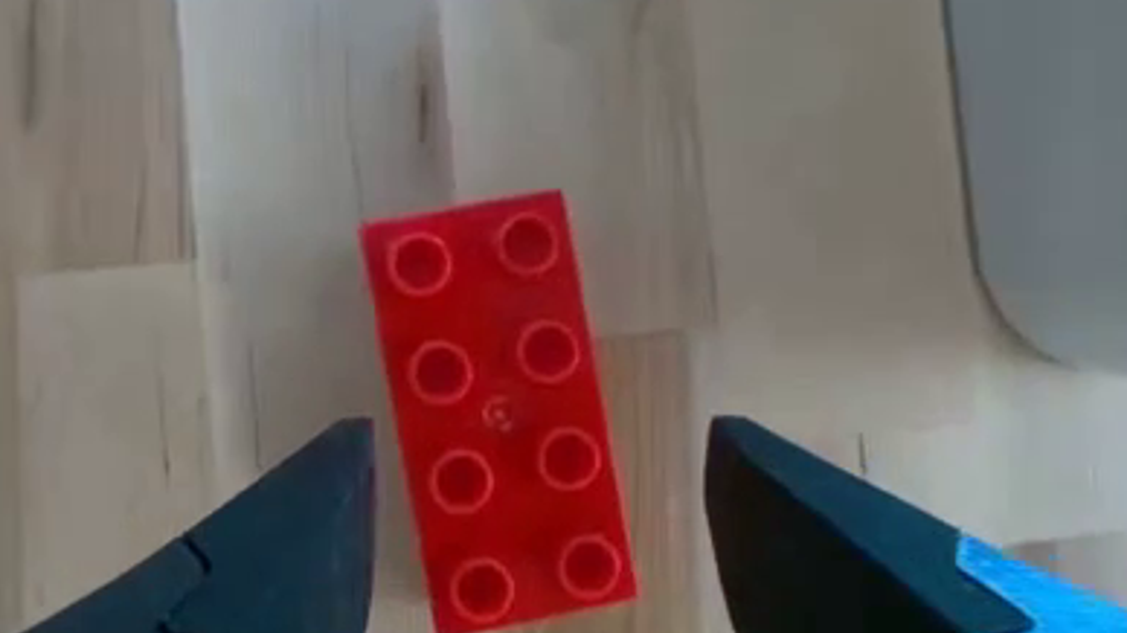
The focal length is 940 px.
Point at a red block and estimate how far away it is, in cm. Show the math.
Position in the image: (474, 268)
Endpoints: (460, 206), (537, 617)
Apparent size = √((537 − 460)² + (617 − 206)²) = 418 px
Real size ≈ 6.0 cm
Distance = focal length × real size ÷ apparent size = 940 × 6.0 ÷ 418 = 13.5 cm
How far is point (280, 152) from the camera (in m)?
0.157
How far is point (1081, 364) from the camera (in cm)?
16.0
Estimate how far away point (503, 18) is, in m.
0.160
